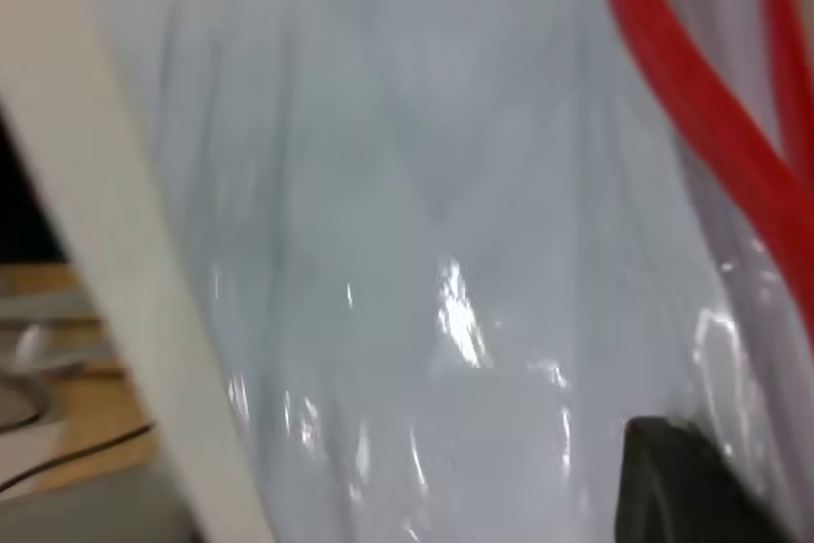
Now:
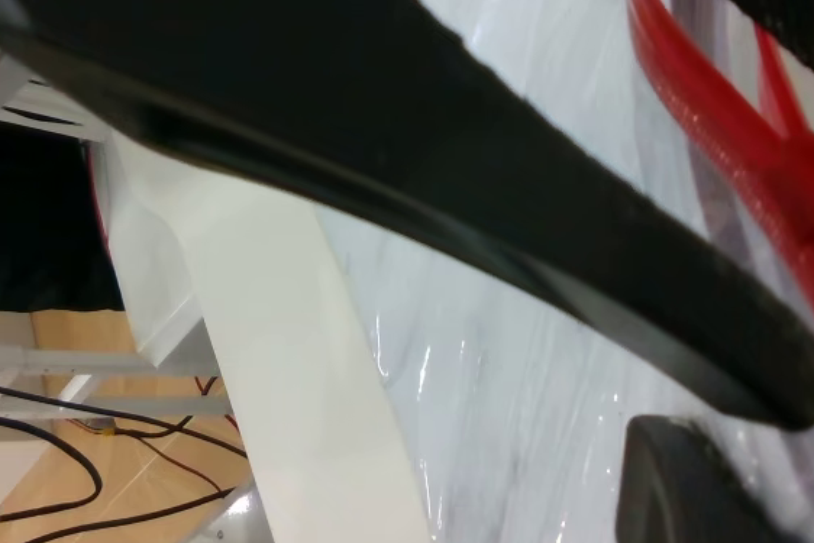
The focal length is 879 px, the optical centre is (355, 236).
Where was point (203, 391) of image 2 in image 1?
hidden
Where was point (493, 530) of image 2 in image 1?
[276, 239]
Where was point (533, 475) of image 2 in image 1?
[296, 166]
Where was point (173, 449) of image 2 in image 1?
hidden
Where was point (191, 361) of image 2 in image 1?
hidden
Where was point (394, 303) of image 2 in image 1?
[158, 53]
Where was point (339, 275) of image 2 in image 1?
[111, 50]
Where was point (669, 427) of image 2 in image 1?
on the gripper
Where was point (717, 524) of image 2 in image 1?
on the gripper
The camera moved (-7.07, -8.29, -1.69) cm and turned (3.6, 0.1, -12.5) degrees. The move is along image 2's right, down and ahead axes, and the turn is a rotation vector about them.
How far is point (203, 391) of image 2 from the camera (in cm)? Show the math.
Same point in image 1: hidden, so can't triangulate
Depth by eye ~ 117.0 cm
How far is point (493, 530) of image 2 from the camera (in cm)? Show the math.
Same point in image 1: (276, 239)
Lens distortion: small
With the camera's turn undone = (276, 239) rotated by (-3.6, -0.1, 12.5) degrees = (270, 276)
Parallax in y = 276 - 530 = -254 px
Pixels from centre = 276 - 236 = 40 px
Depth = (focal length * move down - pixels from centre * move ahead) / parallax = (879 * (-8.29) - 40 * (-1.69)) / (-254) = (-7286.91 - (-67.6)) / (-254) = -7219.31 / (-254) = 28.4 cm
